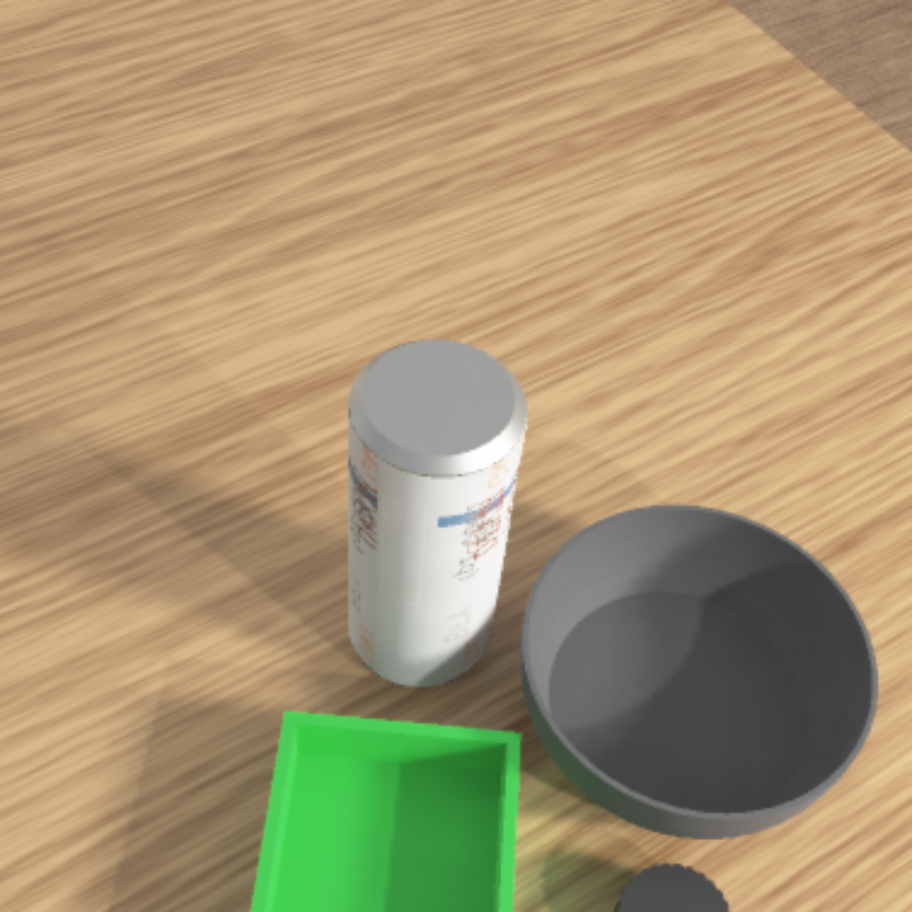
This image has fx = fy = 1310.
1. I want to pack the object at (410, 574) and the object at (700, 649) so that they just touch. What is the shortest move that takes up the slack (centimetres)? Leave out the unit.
1.1
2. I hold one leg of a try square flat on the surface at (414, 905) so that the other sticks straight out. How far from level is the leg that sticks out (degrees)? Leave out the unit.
90
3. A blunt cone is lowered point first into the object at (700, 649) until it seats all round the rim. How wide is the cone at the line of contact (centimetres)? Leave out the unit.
11.9
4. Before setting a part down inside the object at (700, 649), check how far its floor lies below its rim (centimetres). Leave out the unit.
3.8
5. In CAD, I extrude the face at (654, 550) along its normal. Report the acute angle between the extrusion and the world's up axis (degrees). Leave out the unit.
72
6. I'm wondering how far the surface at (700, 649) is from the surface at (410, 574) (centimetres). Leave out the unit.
13.6
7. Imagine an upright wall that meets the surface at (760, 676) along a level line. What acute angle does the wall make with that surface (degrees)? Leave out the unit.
90
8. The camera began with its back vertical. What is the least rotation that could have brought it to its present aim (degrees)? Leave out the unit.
51
